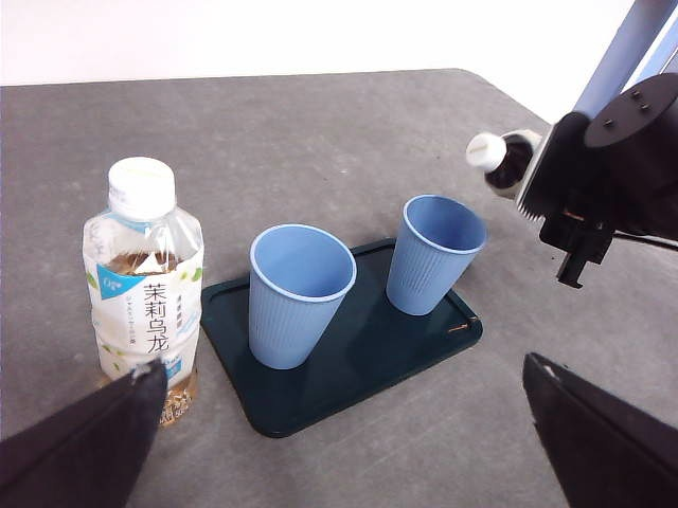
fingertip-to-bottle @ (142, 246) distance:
17.0 centimetres
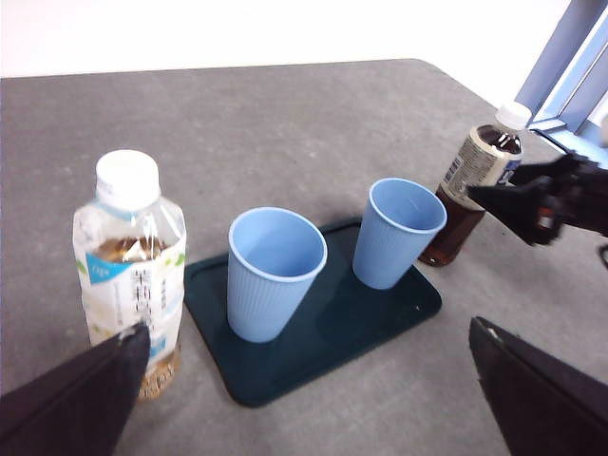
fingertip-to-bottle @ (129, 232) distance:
15.7 centimetres
